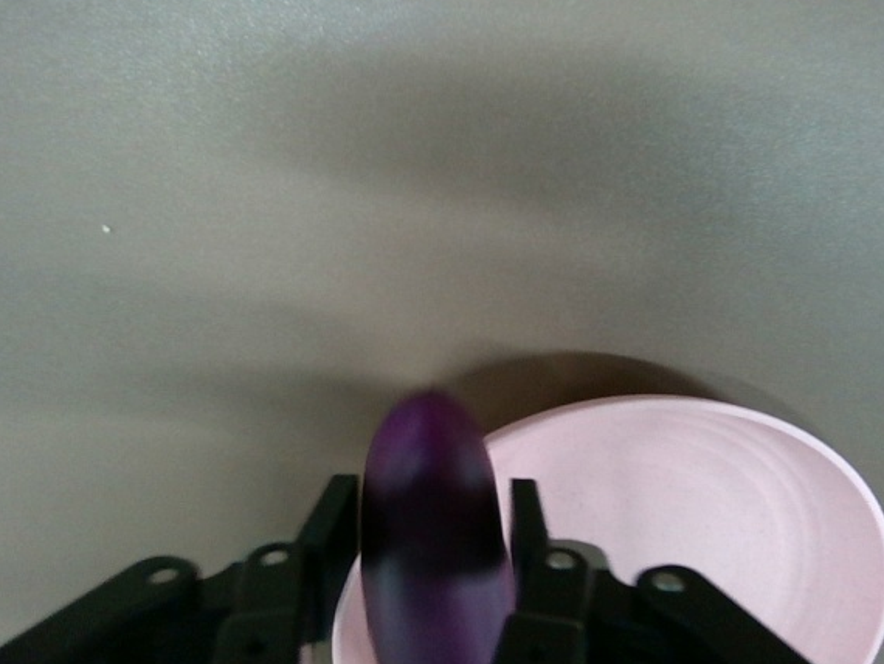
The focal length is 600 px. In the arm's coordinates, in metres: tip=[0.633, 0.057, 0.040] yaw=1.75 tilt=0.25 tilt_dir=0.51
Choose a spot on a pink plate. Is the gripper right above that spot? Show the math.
Pink plate: at (718, 489)
Spot straight below the gripper: (432, 533)
Error right in the picture ≈ 0.104 m
Error up in the picture ≈ -0.023 m (as if seen from straight overhead; perspective puts the point's pixel above the landing spot)
Picture right, in the arm's axes = (cos(yaw), sin(yaw)) = (cos(1.75), sin(1.75)) = (-0.178, 0.984)
Picture up, in the arm's axes = (-sin(yaw), cos(yaw)) = (-0.984, -0.178)
Move = error right · picture right + error up · picture up = 0.104 · (-0.178, 0.984) + (-0.023) · (-0.984, -0.178) = (0.004, 0.106) m
Target = tip + move = (0.633, 0.057) + (0.004, 0.106) = (0.637, 0.163) m
Length of the move = √(0.004² + 0.106²) = 0.106 m
Lined up (within 0.02 m)? 0.106 ≥ 0.02, so no
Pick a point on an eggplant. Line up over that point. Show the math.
Eggplant: at (436, 563)
Spot straight below the gripper: (432, 533)
Error right in the picture ≈ 0.002 m
Error up in the picture ≈ 0.014 m (as if seen from straight overhead; perspective puts the point's pixel below the landing spot)
Picture right, in the arm's axes = (cos(yaw), sin(yaw)) = (cos(1.75), sin(1.75)) = (-0.178, 0.984)
Picture up, in the arm's axes = (-sin(yaw), cos(yaw)) = (-0.984, -0.178)
Move = error right · picture right + error up · picture up = 0.002 · (-0.178, 0.984) + 0.014 · (-0.984, -0.178) = (-0.014, -0.001) m
Target = tip + move = (0.633, 0.057) + (-0.014, -0.001) = (0.619, 0.056) m
Length of the move = √((-0.014)² + (-0.001)²) = 0.014 m
Lined up already (within 0.02 m)? 0.014 < 0.02, so yes
